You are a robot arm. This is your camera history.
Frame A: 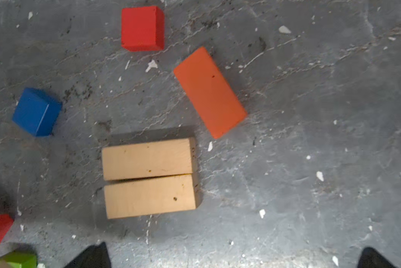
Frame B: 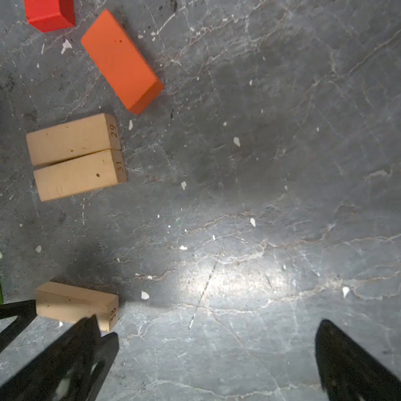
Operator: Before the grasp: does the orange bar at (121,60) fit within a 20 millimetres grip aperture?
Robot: no
